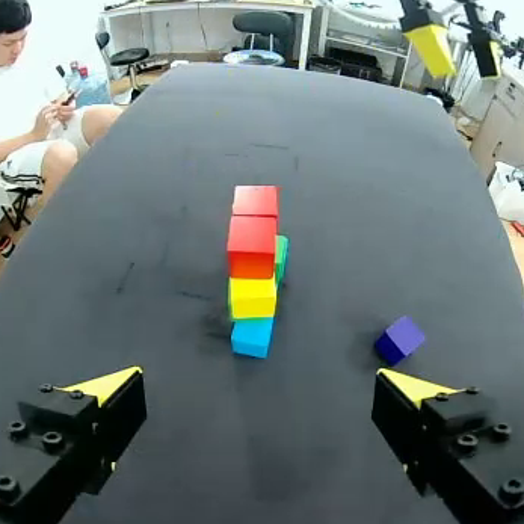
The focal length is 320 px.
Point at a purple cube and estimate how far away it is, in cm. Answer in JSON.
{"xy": [399, 342], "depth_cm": 25.4}
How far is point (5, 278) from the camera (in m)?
0.308
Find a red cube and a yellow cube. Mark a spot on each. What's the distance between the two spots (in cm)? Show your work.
Red cube: pixel (251, 243), depth ~ 20.2 cm
Yellow cube: pixel (251, 295), depth ~ 21.4 cm
Gap in the image plane ~ 3.4 cm
Depth gap = 21.4 - 20.2 = 1.2 cm
Straight-line distance = sqrt(gap in the image plane**2 + depth gap**2) = sqrt(3.4**2 + 1.2**2) = 3.6 cm
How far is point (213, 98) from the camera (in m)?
0.568
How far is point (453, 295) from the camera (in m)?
0.317
